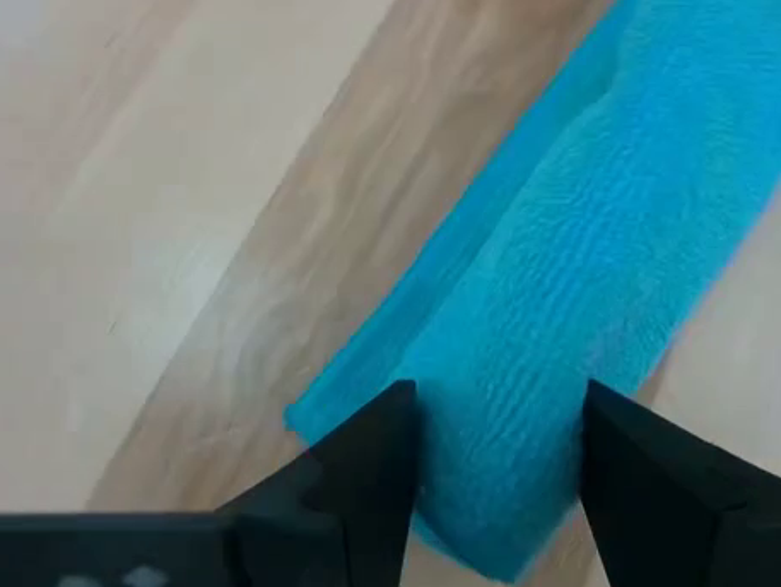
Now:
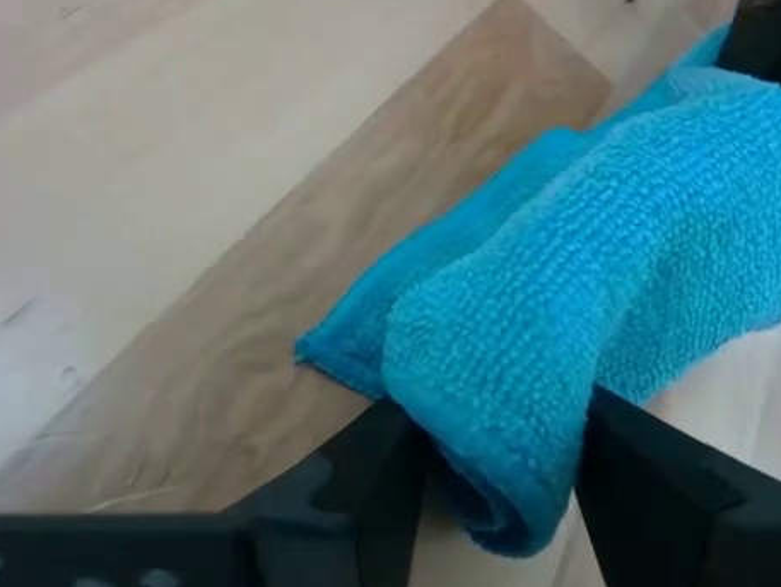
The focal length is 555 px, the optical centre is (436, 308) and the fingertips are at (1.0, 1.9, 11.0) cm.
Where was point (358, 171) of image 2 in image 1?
[341, 139]
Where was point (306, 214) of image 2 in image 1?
[299, 194]
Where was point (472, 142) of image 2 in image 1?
[456, 66]
